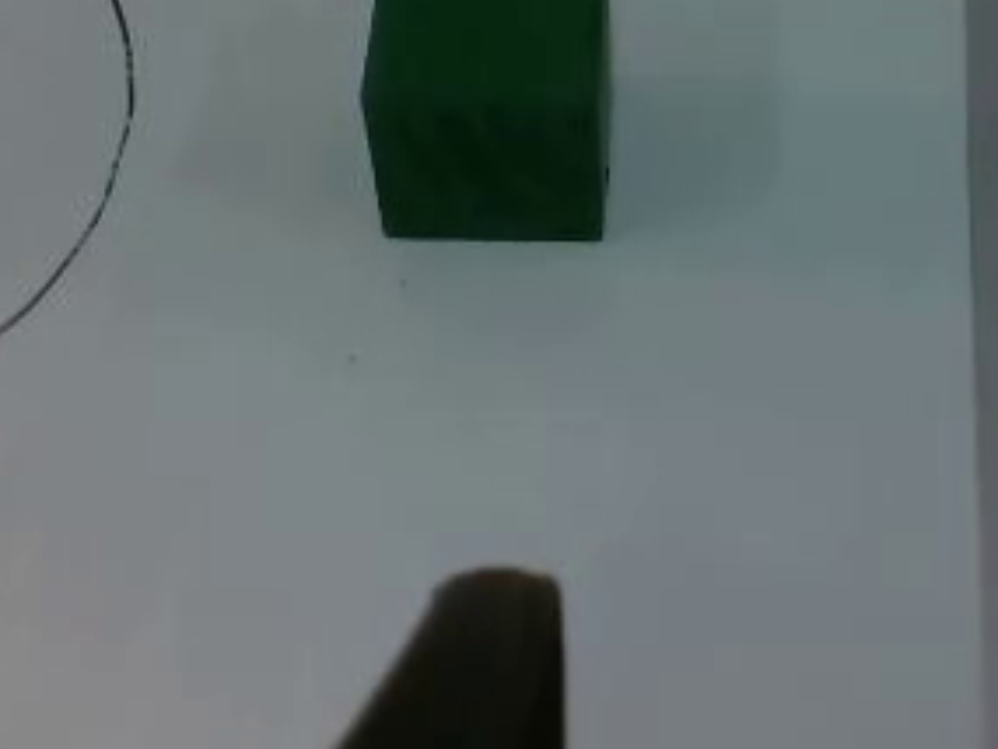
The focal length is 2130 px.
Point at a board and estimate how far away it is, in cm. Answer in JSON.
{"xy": [110, 558], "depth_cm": 42.7}
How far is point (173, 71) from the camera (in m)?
0.510
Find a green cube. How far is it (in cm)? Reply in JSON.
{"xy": [491, 15], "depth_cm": 44.6}
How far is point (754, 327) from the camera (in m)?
0.456
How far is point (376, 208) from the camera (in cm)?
48.1
